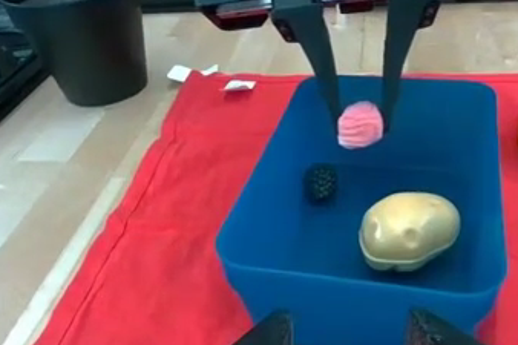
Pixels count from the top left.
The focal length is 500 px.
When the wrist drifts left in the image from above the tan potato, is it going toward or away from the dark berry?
toward
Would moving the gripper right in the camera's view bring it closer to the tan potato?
yes
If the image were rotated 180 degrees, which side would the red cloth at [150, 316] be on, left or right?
right
